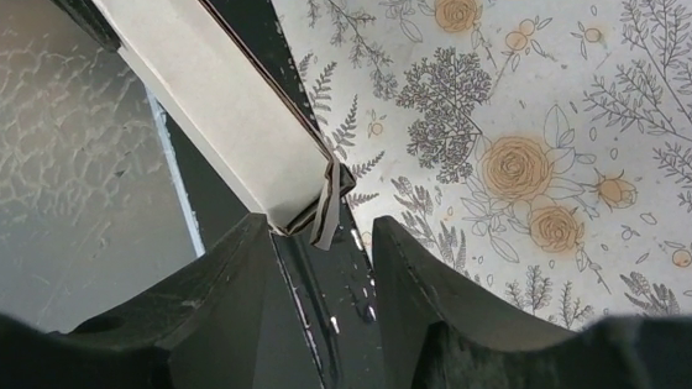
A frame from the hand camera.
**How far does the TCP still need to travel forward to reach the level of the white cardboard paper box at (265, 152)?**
17 mm

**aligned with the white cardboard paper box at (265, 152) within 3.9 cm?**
yes

